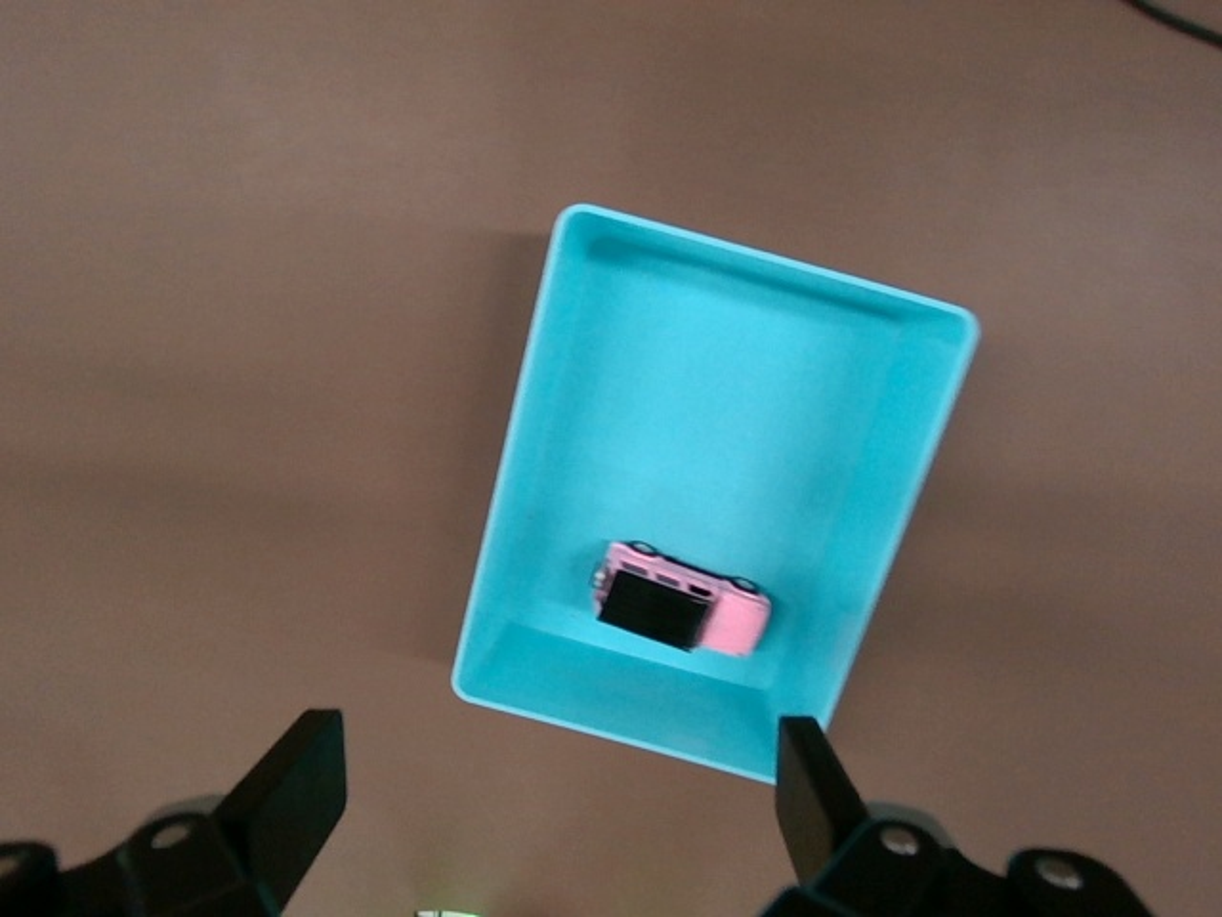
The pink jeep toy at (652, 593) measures 2 inches across.
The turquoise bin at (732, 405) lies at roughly 20 inches from the camera.
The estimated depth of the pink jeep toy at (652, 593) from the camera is 20 inches.
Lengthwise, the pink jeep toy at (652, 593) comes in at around 5 inches.
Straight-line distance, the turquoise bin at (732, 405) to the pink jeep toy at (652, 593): 6 inches.
